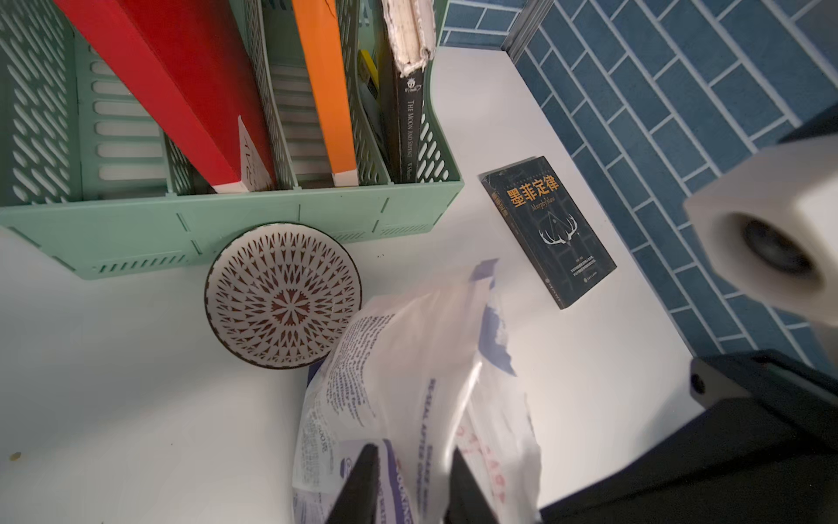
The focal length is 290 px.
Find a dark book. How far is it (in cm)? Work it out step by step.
Position in the image: (571, 260)
Edges: (510, 165), (589, 289)
Span in pixels = √((589 − 510)² + (289 − 165)²) = 147 px
Physical span ≈ 20.7 cm
Distance = focal length × physical span ÷ span in pixels = 290 × 20.7 ÷ 147 = 40.8 cm
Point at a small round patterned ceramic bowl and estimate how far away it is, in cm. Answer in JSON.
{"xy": [283, 282], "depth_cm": 26.9}
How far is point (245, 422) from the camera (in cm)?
23.6
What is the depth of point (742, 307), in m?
0.453
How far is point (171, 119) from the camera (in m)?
0.149
